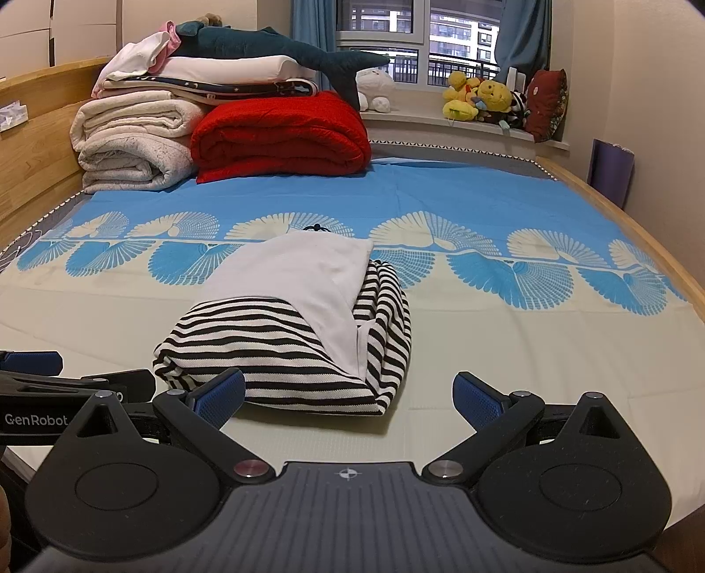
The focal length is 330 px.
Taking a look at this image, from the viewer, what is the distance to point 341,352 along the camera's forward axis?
33.9cm

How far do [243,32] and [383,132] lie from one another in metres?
0.74

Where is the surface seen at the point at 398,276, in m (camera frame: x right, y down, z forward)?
(0.082, -0.030, 0.545)

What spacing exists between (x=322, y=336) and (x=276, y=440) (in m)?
0.12

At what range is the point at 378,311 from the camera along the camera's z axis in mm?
378

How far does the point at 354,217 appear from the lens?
2.396 ft

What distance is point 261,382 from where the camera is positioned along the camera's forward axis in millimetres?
298

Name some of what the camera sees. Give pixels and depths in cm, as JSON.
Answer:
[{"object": "white cloth", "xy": [308, 273], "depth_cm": 40.1}, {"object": "bed sheet", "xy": [528, 334], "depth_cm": 42.4}, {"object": "folded black-and-white striped garment", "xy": [282, 347], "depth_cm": 31.1}]

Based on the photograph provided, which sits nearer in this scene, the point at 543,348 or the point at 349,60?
the point at 543,348

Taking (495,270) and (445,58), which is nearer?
(495,270)

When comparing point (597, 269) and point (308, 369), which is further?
point (597, 269)

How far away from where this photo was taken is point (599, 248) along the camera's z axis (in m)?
0.64

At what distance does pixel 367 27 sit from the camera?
66.67 inches

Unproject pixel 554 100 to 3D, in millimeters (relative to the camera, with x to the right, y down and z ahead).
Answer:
(928, -876, 1087)

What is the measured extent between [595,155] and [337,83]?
1105 mm

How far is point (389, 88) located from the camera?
51.18 inches

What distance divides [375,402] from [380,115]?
1328mm

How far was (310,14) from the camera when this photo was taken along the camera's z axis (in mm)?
1407
